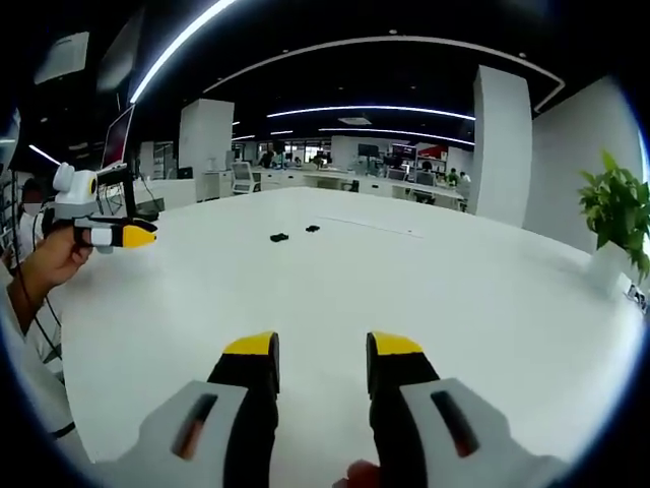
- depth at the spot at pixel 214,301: 20.2 centimeters
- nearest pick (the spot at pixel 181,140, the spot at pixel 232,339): the spot at pixel 232,339
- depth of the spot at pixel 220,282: 23.9 centimeters
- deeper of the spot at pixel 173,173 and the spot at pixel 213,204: the spot at pixel 173,173
